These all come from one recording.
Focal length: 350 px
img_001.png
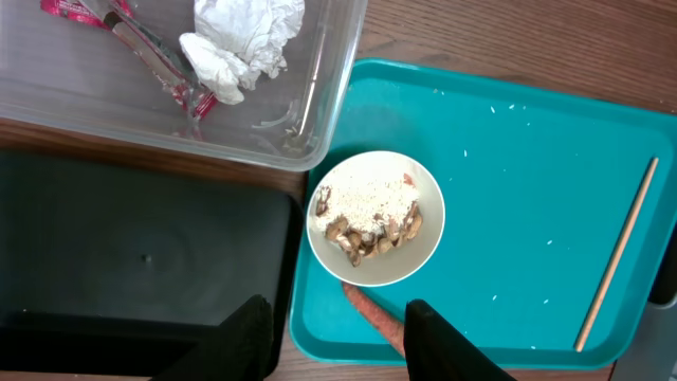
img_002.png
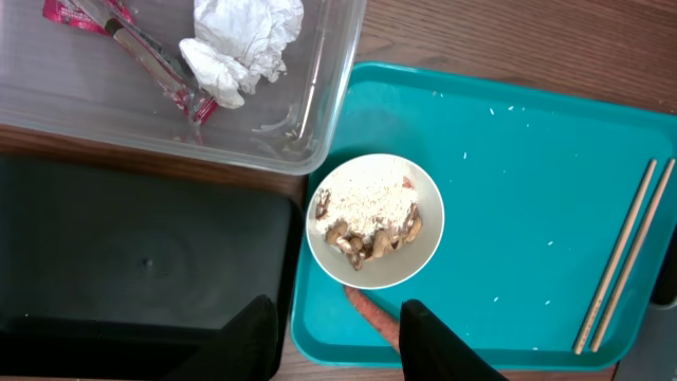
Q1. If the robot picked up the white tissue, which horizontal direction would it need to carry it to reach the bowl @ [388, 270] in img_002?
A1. Right.

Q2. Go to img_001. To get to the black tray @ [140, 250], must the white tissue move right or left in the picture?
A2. Left.

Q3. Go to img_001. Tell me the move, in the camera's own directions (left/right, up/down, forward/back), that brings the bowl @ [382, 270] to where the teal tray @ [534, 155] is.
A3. Right 160 mm; up 110 mm; forward 33 mm.

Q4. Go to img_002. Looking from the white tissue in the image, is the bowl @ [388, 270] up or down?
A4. Down.

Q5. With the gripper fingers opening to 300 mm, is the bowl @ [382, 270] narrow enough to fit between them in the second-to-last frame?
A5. Yes.

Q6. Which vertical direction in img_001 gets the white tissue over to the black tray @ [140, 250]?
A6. Down.

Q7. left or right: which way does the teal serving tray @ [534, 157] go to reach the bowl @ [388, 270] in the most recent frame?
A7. Left.

